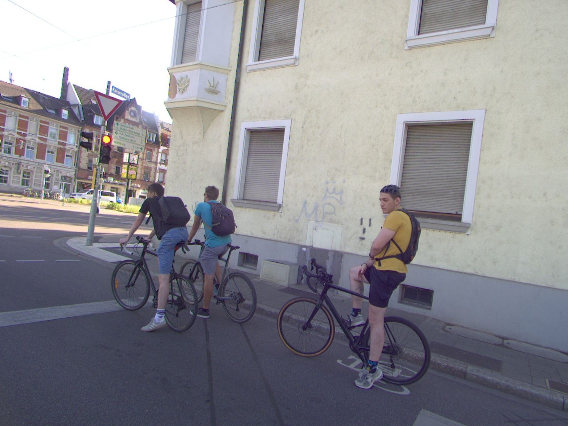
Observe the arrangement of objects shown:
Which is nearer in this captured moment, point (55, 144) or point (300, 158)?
point (300, 158)

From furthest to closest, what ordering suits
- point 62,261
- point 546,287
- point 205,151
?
1. point 205,151
2. point 62,261
3. point 546,287

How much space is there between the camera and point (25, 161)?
5088cm

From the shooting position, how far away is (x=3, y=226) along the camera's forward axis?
12485 millimetres

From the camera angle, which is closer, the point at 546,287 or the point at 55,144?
the point at 546,287

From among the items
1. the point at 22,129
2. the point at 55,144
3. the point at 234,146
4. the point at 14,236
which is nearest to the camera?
the point at 234,146

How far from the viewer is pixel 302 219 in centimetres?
784

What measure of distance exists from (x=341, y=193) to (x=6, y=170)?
188 ft

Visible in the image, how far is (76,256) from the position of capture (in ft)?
28.9

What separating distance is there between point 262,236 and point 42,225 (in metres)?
10.7

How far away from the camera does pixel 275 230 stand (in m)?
8.22

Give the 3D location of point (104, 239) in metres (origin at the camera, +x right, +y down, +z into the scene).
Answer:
(-6.05, 0.87, 12.17)

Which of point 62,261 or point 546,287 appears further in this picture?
point 62,261

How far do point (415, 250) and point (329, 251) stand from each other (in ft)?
13.1

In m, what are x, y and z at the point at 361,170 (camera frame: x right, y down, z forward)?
(1.59, -0.83, 7.10)

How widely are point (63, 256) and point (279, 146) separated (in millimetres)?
5718

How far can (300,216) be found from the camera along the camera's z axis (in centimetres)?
785

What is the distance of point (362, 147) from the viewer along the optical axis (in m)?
7.13

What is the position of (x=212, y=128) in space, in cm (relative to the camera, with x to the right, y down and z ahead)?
(-191, -220, 964)

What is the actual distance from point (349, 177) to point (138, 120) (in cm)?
6406

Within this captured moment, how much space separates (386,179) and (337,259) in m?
1.85

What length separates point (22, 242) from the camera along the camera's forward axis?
969cm

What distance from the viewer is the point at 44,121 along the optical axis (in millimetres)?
52578
